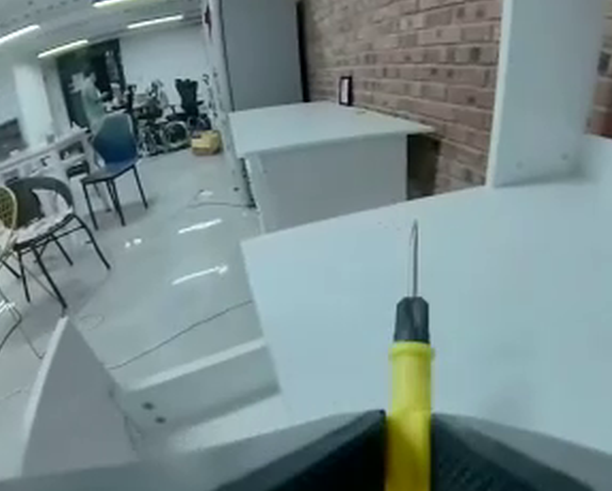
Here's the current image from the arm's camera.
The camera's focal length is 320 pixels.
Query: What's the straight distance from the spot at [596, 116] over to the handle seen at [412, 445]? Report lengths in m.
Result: 0.709m
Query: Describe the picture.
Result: A gripper holds a yellow-handled tool with a thin metal tip in front of white furniture, in a room with chairs and a brick wall.
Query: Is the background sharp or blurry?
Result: Somewhat blurry
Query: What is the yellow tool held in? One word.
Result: Gripper
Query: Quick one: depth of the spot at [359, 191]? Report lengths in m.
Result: 1.026m
